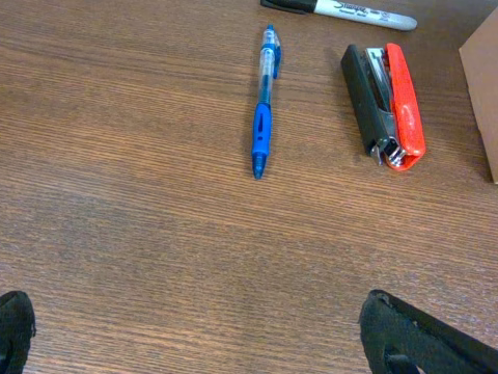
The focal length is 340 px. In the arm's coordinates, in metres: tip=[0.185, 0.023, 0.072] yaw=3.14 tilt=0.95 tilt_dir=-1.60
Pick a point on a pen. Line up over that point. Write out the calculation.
Pen: pixel (263, 104)
Spot straight below the gripper: (191, 334)
Gap right in the picture ≈ 0.046 m
Gap up in the picture ≈ 0.145 m
Picture right, in the arm's axes = (cos(yaw), sin(yaw)) = (cos(3.14), sin(3.14)) = (-1.000, 0.002)
Picture up, in the arm's axes = (-sin(yaw), cos(yaw)) = (-0.002, -1.000)
Move = gap right × picture right + gap up × picture up = 0.046 × (-1.000, 0.002) + 0.145 × (-0.002, -1.000) = (-0.046, -0.145) m
Goal = tip + move = (0.185, 0.023) + (-0.046, -0.145) = (0.139, -0.122) m
Distance to move = √((-0.046)² + (-0.145)²) = 0.152 m
Lined up to begin with (within 0.02 m)? 0.152 ≥ 0.02, so no
